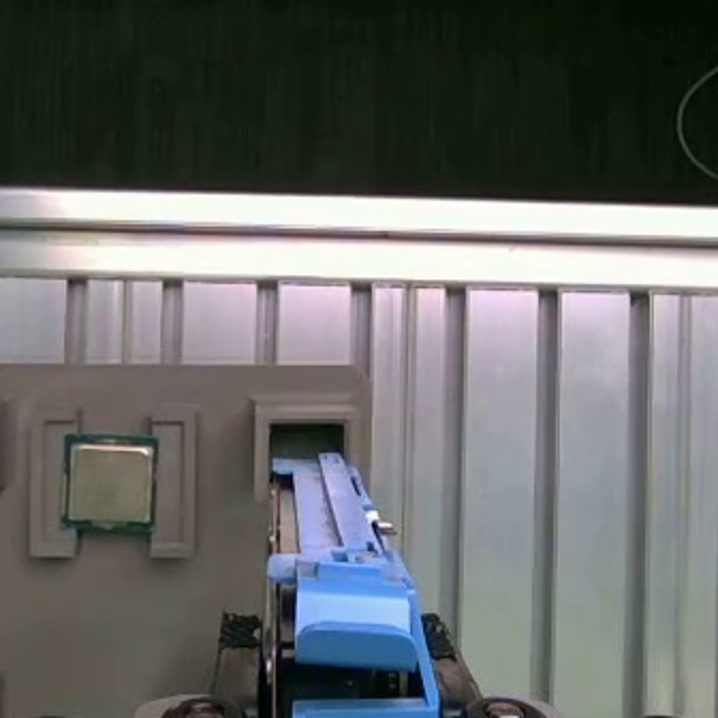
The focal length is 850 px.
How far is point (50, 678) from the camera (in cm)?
33.7
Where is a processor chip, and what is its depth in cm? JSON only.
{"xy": [107, 492], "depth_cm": 33.0}
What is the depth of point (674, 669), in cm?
35.6
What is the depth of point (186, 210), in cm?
35.4
